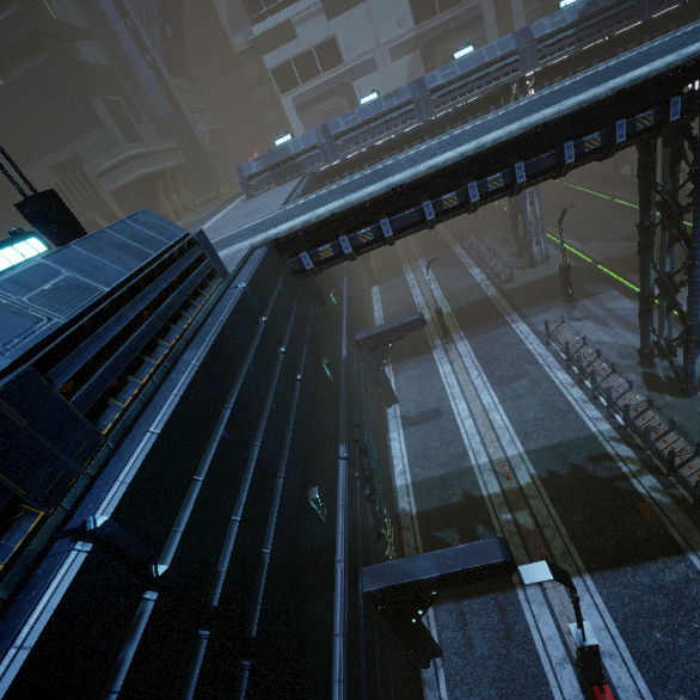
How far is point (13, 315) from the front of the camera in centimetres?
433

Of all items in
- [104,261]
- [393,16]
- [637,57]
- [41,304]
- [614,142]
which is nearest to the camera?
[41,304]

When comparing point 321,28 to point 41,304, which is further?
point 321,28

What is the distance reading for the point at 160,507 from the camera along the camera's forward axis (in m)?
4.37

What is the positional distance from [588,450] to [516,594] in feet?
20.8

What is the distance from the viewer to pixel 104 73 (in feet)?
110

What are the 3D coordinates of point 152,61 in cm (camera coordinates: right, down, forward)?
(-1906, -2780, 3734)

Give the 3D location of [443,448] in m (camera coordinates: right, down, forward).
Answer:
(4.42, 4.66, 17.93)

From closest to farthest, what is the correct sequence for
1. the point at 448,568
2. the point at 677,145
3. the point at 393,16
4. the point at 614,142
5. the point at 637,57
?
the point at 448,568 < the point at 614,142 < the point at 637,57 < the point at 677,145 < the point at 393,16

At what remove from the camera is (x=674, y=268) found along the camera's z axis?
15066 millimetres

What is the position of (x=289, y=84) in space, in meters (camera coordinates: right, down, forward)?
(-6.72, -29.65, 43.05)

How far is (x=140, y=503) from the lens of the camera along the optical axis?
4131 millimetres

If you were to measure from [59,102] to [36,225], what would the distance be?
31.5 m

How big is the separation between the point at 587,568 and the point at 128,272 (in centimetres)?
1483

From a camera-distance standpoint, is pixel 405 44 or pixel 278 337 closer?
pixel 278 337

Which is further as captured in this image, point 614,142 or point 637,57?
point 637,57

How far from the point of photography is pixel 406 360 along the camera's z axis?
2494 centimetres

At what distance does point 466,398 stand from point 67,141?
119ft

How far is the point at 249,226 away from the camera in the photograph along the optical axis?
48.2ft

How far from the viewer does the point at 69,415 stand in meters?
4.19

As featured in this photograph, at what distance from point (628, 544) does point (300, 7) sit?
51532 millimetres

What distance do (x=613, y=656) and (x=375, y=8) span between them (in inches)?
2067

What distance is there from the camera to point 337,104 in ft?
144
